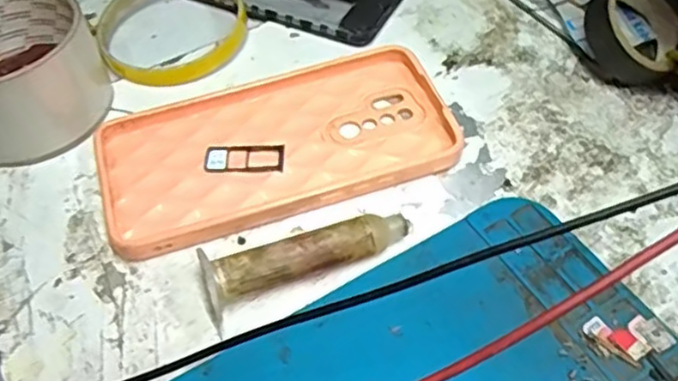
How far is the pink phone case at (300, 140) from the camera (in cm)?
32.4
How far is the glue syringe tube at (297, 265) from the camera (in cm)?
27.6
